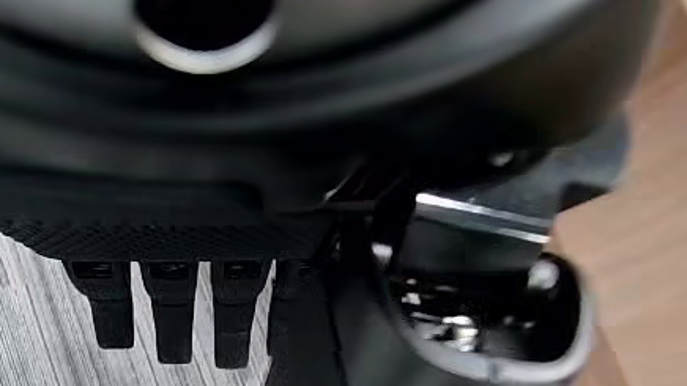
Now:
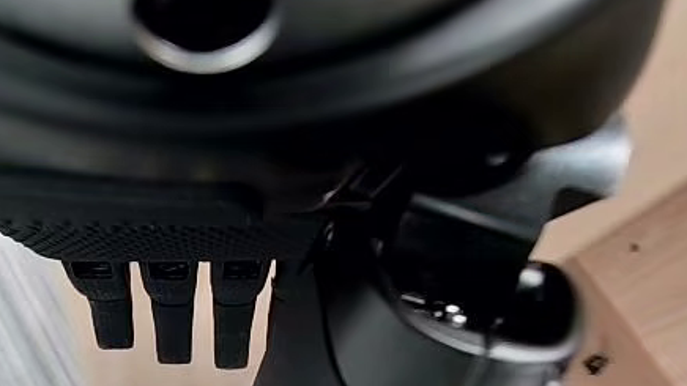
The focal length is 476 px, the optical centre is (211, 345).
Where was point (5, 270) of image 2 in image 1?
hidden
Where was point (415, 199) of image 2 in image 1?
on the gripper
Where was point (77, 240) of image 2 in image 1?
on the gripper
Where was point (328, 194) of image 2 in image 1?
on the gripper
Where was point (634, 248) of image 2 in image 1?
hidden
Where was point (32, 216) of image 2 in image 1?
on the gripper
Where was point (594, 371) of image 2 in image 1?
hidden
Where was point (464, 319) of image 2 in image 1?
on the gripper
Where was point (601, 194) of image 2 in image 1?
on the gripper
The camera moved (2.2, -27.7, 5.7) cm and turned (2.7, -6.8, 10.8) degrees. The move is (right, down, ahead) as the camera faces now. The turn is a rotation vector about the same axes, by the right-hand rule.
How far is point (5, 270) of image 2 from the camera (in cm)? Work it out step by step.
In image 1: hidden, so can't triangulate
Depth ~ 65.7 cm
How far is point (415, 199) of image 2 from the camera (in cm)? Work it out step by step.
In image 1: it moves with the camera, so can't triangulate
Depth ~ 5.5 cm
